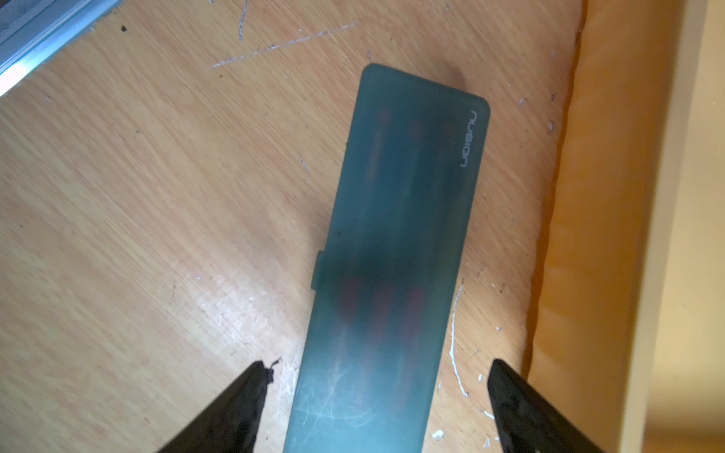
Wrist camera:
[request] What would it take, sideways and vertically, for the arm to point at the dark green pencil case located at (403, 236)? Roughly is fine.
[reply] 1in right, then 1in up
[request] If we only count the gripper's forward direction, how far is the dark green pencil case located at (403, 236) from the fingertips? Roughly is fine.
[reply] 2in
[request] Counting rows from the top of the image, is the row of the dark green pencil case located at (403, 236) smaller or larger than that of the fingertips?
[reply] smaller
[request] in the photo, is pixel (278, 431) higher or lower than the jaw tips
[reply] lower
